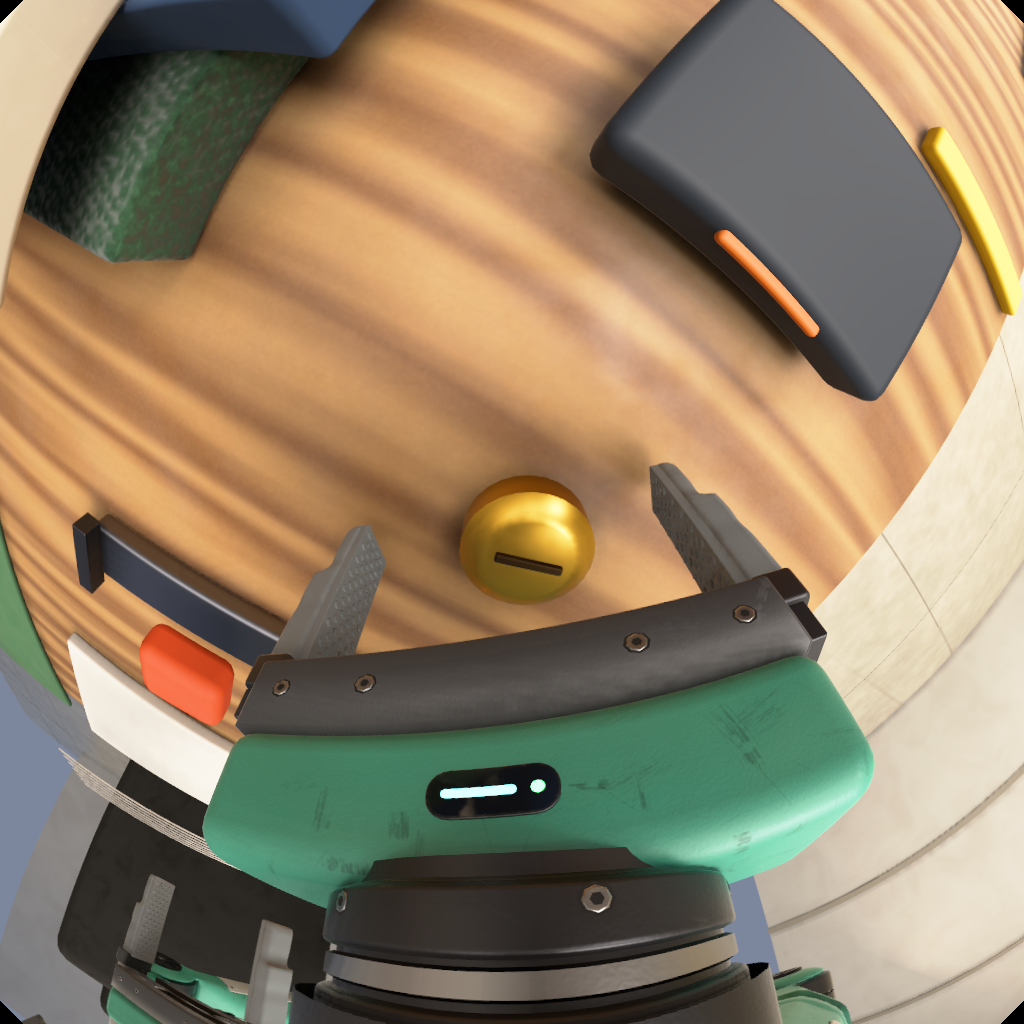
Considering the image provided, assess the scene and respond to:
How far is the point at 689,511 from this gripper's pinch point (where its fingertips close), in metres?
0.07

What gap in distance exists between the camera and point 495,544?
0.539 feet

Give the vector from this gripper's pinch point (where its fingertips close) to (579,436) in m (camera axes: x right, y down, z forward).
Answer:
(0.027, -0.032, 0.002)

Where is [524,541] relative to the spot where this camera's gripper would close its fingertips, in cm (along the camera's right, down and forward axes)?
(0.5, 0.9, -0.1)

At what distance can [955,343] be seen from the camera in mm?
137

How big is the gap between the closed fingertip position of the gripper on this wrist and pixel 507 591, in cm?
3.3

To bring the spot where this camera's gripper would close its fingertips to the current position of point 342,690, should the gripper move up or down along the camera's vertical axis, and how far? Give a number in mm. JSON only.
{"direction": "down", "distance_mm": 32}

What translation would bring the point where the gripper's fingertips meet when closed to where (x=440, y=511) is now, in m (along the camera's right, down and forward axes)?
(-0.030, -0.002, 0.017)

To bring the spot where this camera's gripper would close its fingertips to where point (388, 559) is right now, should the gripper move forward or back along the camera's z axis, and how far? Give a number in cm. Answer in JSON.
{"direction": "forward", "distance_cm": 2.9}

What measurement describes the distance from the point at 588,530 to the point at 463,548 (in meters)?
0.05

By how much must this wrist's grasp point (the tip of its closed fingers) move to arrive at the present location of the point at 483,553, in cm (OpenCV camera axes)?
(-1.1, 1.4, 0.2)

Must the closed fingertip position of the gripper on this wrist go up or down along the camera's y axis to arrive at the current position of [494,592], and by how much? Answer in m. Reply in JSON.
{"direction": "down", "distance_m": 0.032}

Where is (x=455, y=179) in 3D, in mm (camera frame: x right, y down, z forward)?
(-20, -118, 118)

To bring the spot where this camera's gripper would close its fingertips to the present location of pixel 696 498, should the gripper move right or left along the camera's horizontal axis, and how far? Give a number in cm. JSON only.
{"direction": "right", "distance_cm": 5.9}

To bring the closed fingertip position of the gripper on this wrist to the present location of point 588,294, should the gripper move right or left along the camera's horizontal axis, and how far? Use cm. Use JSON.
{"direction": "right", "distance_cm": 2.8}

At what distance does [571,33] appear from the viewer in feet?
0.28

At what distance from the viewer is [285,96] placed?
0.09 metres

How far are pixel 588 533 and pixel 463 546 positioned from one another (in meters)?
0.05

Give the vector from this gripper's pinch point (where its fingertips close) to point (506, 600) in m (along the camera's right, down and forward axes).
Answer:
(-0.002, 0.036, 0.017)

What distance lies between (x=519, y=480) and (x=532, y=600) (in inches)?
2.02
